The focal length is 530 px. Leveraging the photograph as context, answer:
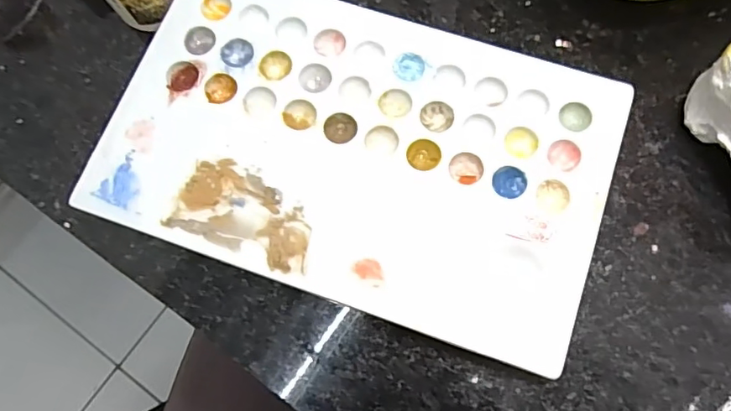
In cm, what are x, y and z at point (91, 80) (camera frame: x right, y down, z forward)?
(-9.5, -4.4, 18.8)

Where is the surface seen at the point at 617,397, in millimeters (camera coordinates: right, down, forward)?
(74, 57, 153)

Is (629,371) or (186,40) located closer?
(629,371)

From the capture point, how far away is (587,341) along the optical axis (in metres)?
0.16

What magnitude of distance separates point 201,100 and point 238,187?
3.3 centimetres

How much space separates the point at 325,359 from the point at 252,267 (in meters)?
0.04

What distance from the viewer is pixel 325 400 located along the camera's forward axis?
158 mm

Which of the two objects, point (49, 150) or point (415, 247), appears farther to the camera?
point (49, 150)

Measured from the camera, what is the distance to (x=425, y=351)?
16.0 cm

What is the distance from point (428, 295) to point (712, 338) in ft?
0.28

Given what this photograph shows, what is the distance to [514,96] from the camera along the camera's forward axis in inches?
6.53

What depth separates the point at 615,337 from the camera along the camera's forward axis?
0.16 metres

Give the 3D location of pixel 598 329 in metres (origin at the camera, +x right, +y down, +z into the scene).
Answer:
(0.071, 0.037, 0.158)

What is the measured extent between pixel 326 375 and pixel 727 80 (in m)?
0.14

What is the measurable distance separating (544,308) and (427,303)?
0.03m

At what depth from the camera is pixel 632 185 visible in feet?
0.55

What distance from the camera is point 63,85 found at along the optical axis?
0.616 ft

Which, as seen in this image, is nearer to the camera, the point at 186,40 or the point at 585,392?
the point at 585,392

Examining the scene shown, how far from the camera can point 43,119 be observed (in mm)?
185

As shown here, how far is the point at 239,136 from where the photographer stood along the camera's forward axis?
168 millimetres

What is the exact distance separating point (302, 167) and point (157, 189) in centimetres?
4.4
